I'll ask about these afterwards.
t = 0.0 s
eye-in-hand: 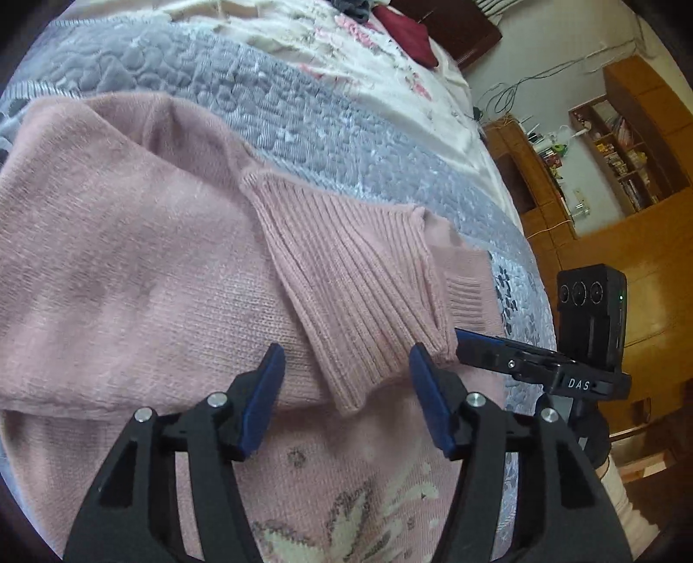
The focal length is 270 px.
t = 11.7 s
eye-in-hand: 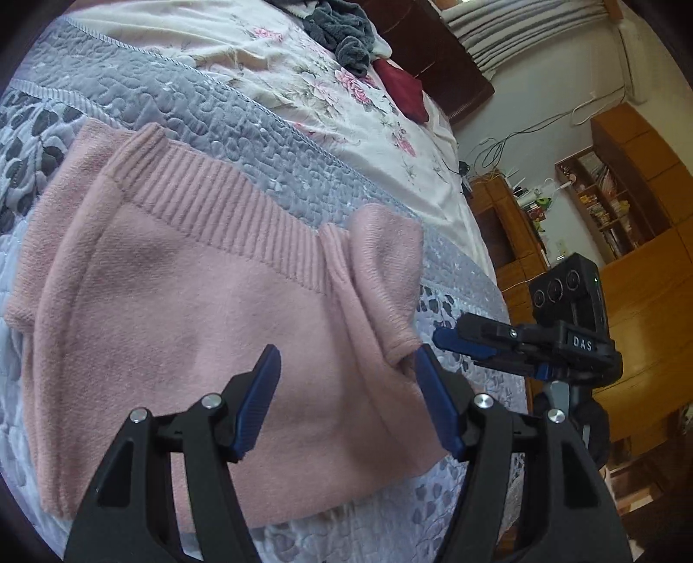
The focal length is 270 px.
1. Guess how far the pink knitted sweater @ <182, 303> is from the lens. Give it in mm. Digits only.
138
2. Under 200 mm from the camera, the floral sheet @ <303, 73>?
nope
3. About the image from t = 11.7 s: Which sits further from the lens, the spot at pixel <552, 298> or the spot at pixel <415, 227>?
spot at pixel <415, 227>
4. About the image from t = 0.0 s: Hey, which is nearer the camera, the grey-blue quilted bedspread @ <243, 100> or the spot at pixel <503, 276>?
grey-blue quilted bedspread @ <243, 100>
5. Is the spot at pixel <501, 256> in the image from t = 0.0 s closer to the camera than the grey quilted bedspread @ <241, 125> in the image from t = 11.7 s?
nope
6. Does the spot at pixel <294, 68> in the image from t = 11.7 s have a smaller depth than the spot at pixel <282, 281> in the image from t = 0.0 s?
nope
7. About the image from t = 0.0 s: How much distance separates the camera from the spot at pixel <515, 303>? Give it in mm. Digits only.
421
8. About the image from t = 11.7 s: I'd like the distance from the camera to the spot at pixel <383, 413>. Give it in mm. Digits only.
198
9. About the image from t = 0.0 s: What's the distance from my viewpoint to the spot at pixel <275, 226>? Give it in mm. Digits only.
147
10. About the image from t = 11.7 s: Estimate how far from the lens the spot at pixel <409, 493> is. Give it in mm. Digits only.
223
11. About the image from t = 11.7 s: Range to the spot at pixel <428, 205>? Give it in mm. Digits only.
595
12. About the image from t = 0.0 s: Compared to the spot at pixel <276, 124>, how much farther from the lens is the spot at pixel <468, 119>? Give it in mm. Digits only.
707
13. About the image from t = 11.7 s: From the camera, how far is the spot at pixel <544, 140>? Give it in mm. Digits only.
1627
